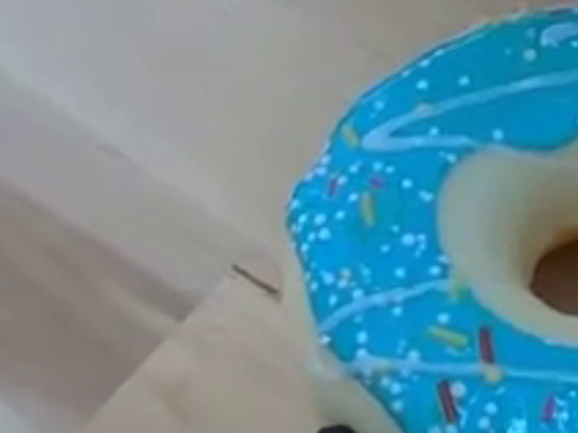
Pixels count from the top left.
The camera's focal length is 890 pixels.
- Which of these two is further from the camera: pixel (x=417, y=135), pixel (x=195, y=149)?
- Pixel (x=195, y=149) sits farther back.
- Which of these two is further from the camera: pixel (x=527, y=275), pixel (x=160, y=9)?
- Pixel (x=160, y=9) sits farther back.
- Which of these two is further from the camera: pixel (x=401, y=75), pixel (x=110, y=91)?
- Pixel (x=110, y=91) sits farther back.
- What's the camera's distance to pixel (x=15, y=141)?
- Maybe 18.5cm.
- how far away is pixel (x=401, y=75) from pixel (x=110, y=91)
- I'd say 7.9cm.
